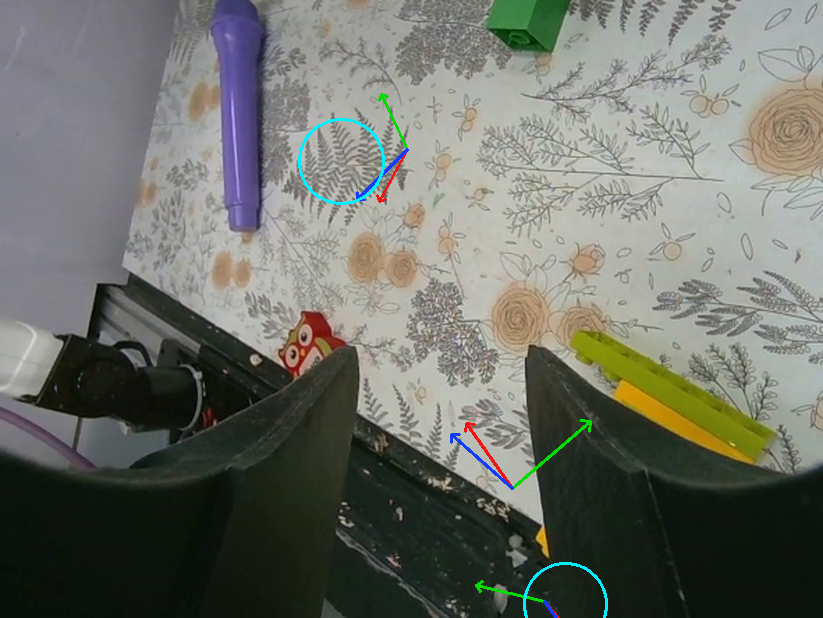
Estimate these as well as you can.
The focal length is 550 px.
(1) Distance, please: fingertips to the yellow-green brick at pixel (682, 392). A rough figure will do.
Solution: About 15 cm
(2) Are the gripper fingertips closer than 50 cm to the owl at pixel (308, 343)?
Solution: Yes
